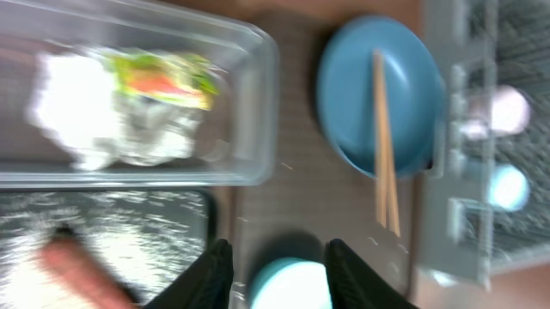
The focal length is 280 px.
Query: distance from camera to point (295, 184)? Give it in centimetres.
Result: Roughly 35.7 cm
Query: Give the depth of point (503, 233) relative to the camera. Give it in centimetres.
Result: Roughly 51.0 cm
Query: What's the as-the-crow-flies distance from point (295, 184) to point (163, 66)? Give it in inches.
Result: Roughly 8.0 in
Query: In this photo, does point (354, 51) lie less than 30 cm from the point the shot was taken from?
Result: No
